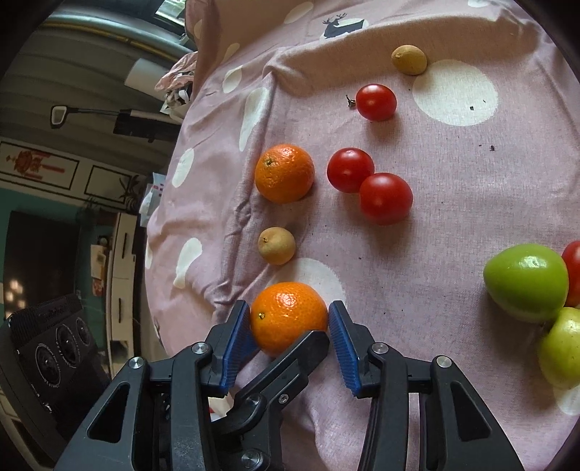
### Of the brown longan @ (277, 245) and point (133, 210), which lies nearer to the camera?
The brown longan @ (277, 245) is in front.

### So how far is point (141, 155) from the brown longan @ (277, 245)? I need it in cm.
Approximately 211.4 cm.

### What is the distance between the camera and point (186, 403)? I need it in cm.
Approximately 4.8 cm.

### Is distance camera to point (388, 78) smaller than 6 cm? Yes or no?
No.

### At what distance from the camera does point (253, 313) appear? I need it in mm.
I'd say 115 mm.

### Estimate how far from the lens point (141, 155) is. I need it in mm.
Depth: 1566 mm.

